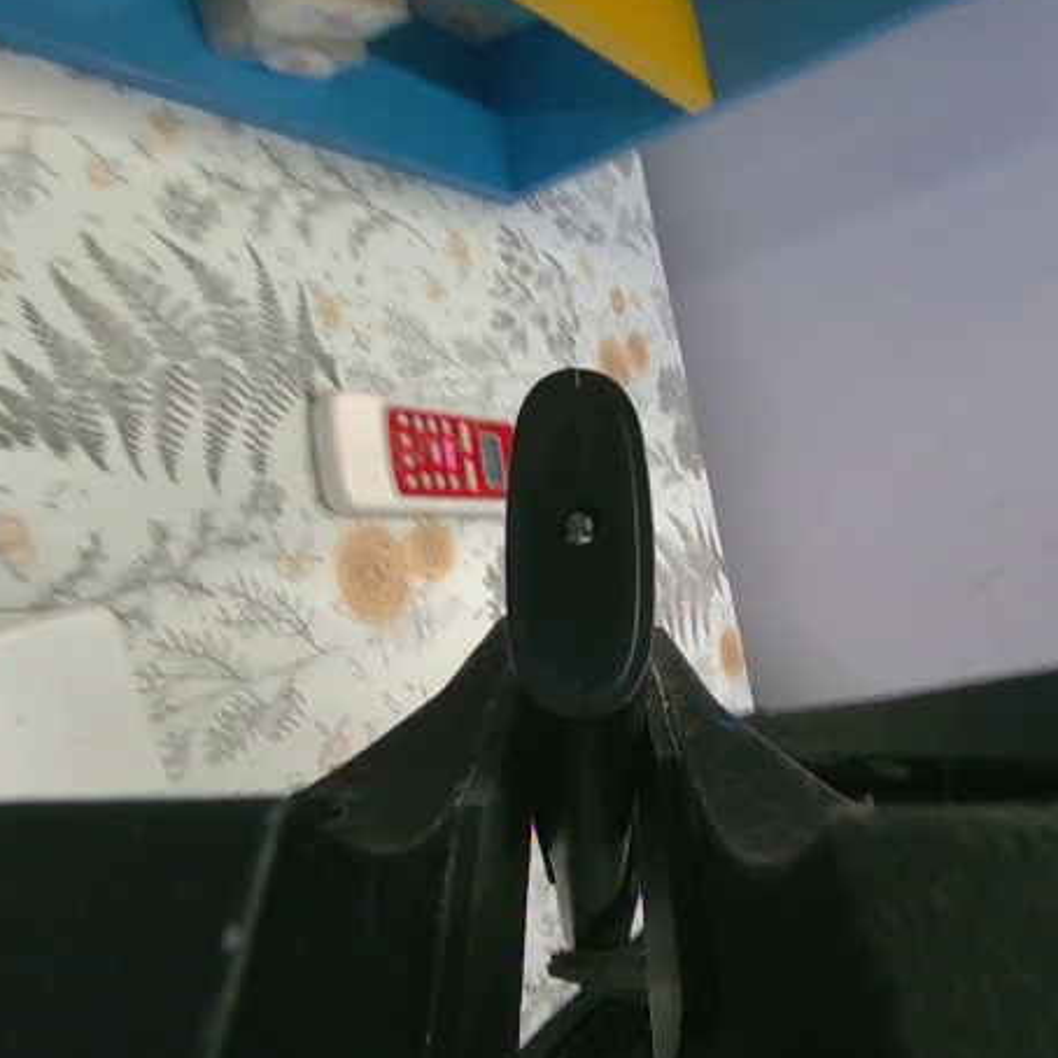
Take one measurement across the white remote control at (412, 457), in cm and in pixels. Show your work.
True size ≈ 5.0 cm
Edges: (412, 404), (412, 511)
Size in pixels = 511 - 404 = 107 px
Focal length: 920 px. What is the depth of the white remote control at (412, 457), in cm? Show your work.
Depth = focal length * true size / size in pixels = 920 * 5.0 / 107 = 43.0 cm
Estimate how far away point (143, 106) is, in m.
0.350
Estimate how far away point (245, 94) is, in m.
0.378
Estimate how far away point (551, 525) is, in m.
0.091
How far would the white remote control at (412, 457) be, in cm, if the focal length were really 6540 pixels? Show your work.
Depth = focal length * true size / size in pixels = 6540 * 5.0 / 107 = 305.6 cm
